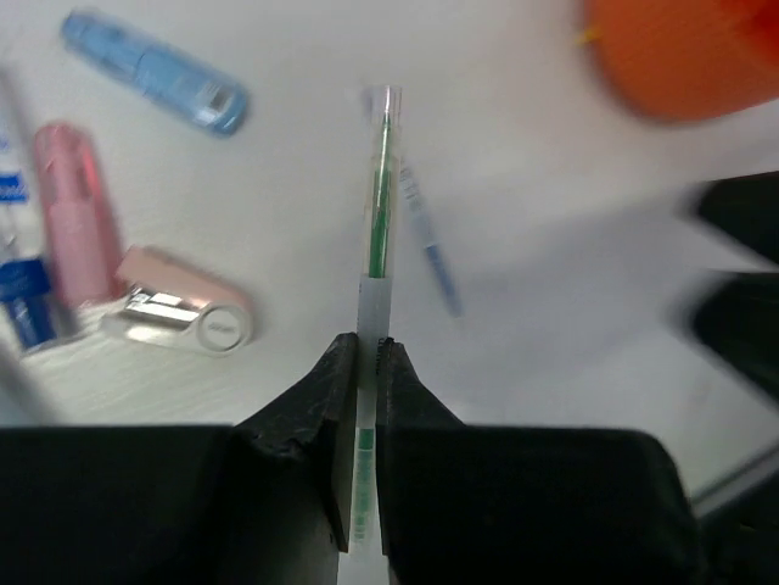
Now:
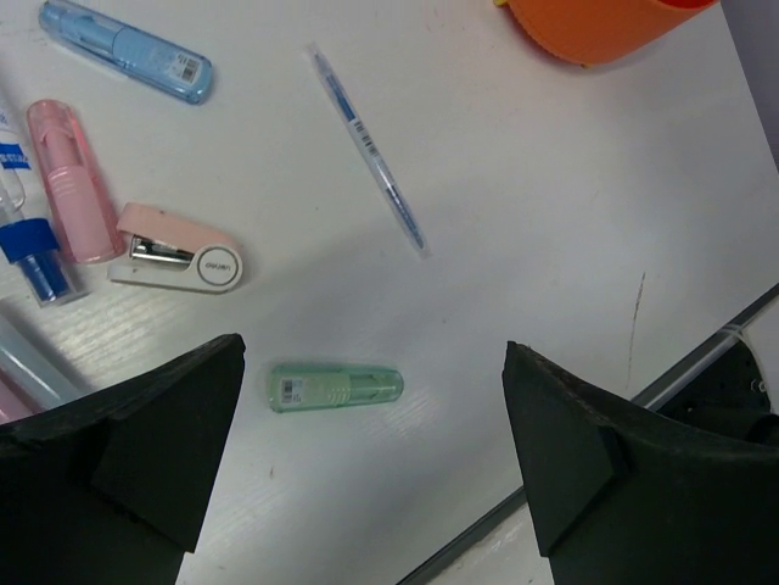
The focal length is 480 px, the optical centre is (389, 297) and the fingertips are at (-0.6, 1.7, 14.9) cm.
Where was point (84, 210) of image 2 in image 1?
[84, 249]
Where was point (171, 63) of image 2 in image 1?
[197, 93]
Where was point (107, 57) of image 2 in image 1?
[129, 81]
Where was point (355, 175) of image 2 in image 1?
[392, 229]
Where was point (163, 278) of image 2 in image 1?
[160, 337]
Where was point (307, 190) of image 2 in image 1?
[335, 242]
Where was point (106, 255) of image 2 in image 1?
[103, 299]
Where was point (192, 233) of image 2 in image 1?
[199, 286]
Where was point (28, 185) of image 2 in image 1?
[23, 221]
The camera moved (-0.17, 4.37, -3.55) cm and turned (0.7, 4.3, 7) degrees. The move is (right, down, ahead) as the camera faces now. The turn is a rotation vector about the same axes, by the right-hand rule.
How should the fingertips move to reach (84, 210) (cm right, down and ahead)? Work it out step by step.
In image 1: (84, 249)
Lens distortion: small
Corrected for the turn = (84, 249) rotated by (-0.7, -4.3, -7) degrees = (28, 294)
Shift in y = 294 - 210 = 84 px
Pixels from centre = 294 - 297 = -3 px
Depth = (focal length * move down - pixels from centre * move ahead) / shift = (480 * 4.37 - (-3) * (-3.55)) / 84 = (2097.6 - 10.65) / 84 = 2086.95 / 84 = 24.8 cm
Right of the camera ~ -15.9 cm
Down from the camera ~ -4.6 cm
From the fingertips = (right, down, depth) - fingertips = (-15.9, -4.6, 24.8) - (-0.6, 1.7, 14.9) = (-15.3, -6.3, 9.9) cm
Between the fingers? no
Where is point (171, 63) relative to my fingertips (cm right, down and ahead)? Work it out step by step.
In image 1: (197, 93)
Lens distortion: small
Corrected for the turn = (197, 93) rotated by (-0.7, -4.3, -7) degrees = (131, 121)
Shift in y = 121 - 63 = 58 px
Pixels from centre = 121 - 297 = -176 px
Depth = (focal length * move down - pixels from centre * move ahead) / shift = (480 * 4.37 - (-176) * (-3.55)) / 58 = (2097.6 - 624.8) / 58 = 1472.8 / 58 = 25.4 cm
Right of the camera ~ -11.8 cm
Down from the camera ~ -12.5 cm
From the fingertips = (right, down, depth) - fingertips = (-11.8, -12.5, 25.4) - (-0.6, 1.7, 14.9) = (-11.2, -14.2, 10.5) cm
Between the fingers? no
